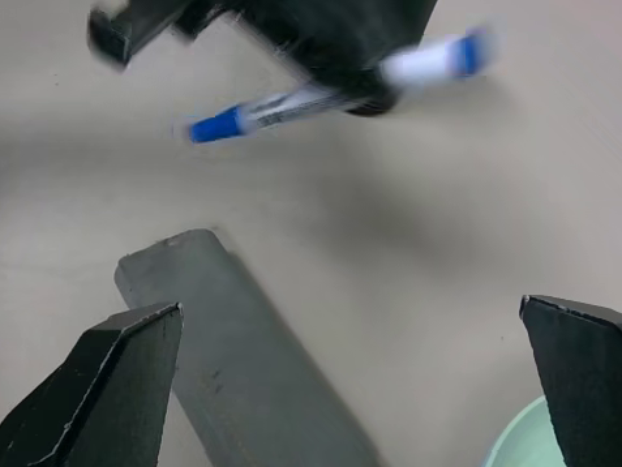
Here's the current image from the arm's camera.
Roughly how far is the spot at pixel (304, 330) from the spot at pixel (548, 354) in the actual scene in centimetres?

18.4

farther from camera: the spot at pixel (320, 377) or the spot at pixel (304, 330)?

spot at pixel (304, 330)

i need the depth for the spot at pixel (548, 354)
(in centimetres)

9.4

